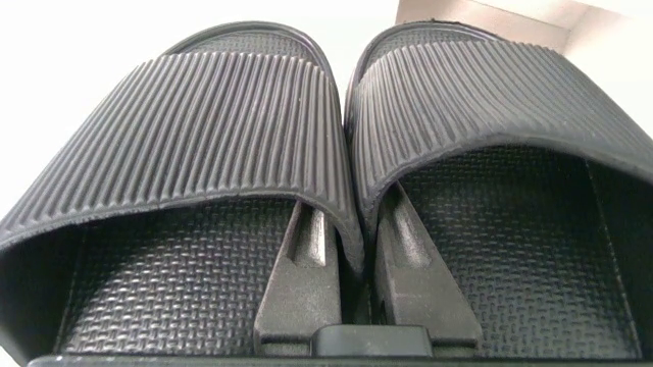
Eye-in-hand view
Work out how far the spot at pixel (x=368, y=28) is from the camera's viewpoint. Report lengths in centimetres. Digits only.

45

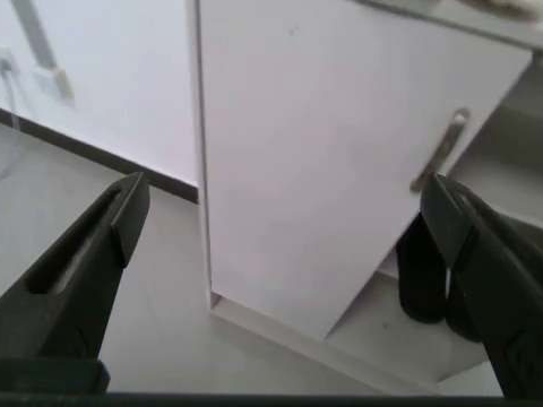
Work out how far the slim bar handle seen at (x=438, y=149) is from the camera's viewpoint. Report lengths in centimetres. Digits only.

33

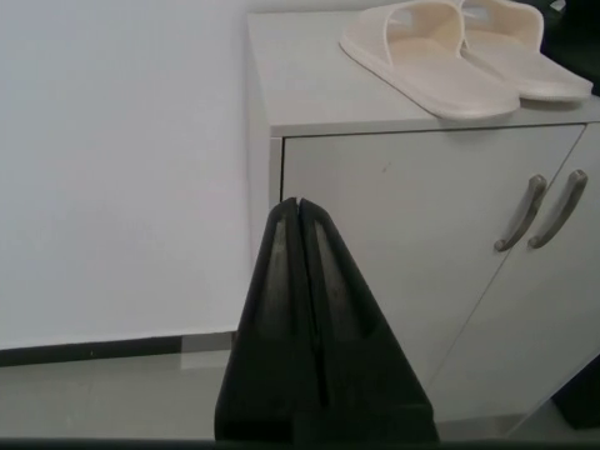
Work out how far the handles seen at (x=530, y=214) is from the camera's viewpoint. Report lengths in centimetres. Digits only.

42

